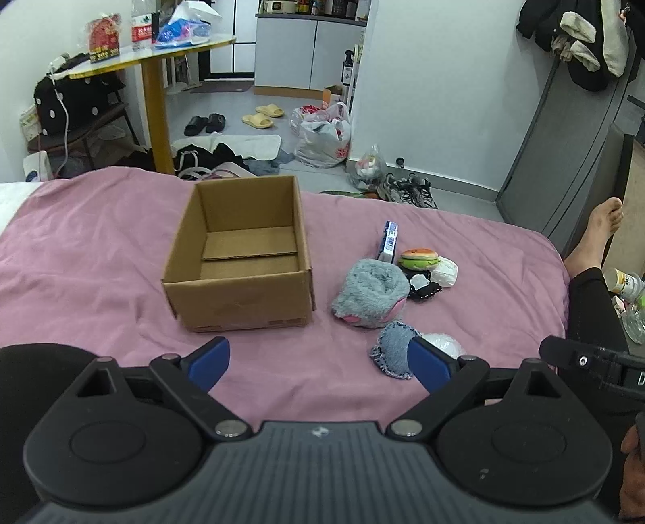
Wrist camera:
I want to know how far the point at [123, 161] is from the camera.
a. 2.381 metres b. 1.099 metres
b
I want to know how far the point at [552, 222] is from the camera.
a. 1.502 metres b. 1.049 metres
b
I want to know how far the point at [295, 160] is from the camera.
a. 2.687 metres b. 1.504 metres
b
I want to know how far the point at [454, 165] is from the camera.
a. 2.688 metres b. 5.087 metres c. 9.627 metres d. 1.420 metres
d
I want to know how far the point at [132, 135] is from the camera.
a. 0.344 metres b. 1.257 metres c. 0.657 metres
b
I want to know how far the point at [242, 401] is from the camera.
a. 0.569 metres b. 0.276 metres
b
